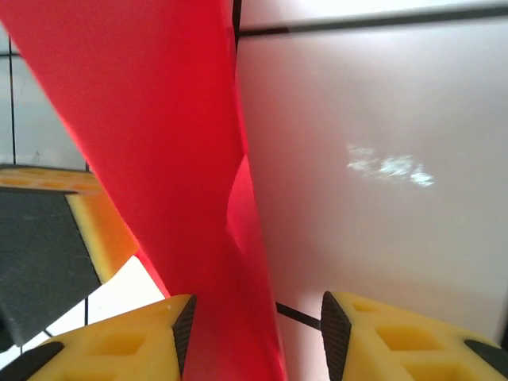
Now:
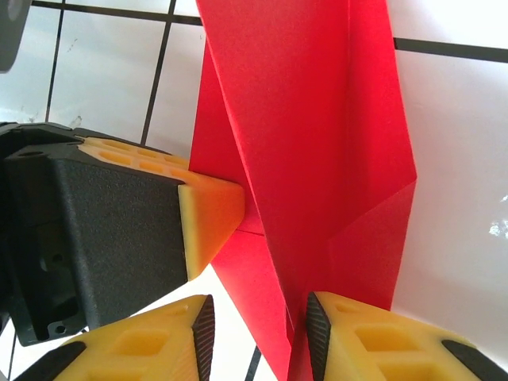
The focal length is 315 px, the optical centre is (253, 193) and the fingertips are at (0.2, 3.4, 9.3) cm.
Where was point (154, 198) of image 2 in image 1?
[45, 211]
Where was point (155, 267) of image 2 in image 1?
[64, 275]
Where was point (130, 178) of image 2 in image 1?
[16, 195]
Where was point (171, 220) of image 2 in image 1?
[68, 228]
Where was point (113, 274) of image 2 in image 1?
[22, 286]
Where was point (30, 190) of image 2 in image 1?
out of view
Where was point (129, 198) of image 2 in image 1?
[19, 214]
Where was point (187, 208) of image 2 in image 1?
[82, 215]
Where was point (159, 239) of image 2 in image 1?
[61, 248]
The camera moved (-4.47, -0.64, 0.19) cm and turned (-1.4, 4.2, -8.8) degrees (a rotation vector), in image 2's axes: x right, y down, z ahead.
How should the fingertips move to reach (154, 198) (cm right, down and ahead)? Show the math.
Same point in image 1: (45, 211)
Lens distortion: small
With the camera's turn undone = (45, 211) rotated by (1.4, -4.2, 8.8) degrees = (10, 168)
Shift in x = 10 - 154 = -144 px
Pixels from centre = 10 - 253 = -243 px
Depth = (focal length * move right - pixels from centre * move ahead) / shift = (315 * (-4.47) - (-243) * 0.19) / (-144) = (-1408.05 - (-46.17)) / (-144) = -1361.88 / (-144) = 9.5 cm
Right of the camera = (x - centre x) * depth / focal length = (154 - 253) * 9.5 / 315 = -3.0 cm
Down from the camera = (y - centre y) * depth / focal length = (198 - 193) * 9.5 / 315 = 0.2 cm
From the fingertips = (right, down, depth) - fingertips = (-3.0, 0.2, 9.5) - (0.2, 3.4, 9.3) = (-3.2, -3.2, 0.2) cm
Would the fingertips close on that exact spot? no
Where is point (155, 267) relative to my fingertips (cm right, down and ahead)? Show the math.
Same point in image 1: (64, 275)
Lens distortion: small
With the camera's turn undone = (64, 275) rotated by (1.4, -4.2, 8.8) degrees = (22, 238)
Shift in x = 22 - 155 = -133 px
Pixels from centre = 22 - 253 = -231 px
Depth = (focal length * move right - pixels from centre * move ahead) / shift = (315 * (-4.47) - (-231) * 0.19) / (-133) = (-1408.05 - (-43.89)) / (-133) = -1364.16 / (-133) = 10.3 cm
Right of the camera = (x - centre x) * depth / focal length = (155 - 253) * 10.3 / 315 = -3.2 cm
Down from the camera = (y - centre y) * depth / focal length = (267 - 193) * 10.3 / 315 = 2.4 cm
From the fingertips = (right, down, depth) - fingertips = (-3.2, 2.4, 10.3) - (0.2, 3.4, 9.3) = (-3.4, -1.0, 1.0) cm
Would the fingertips close on that exact spot? maybe
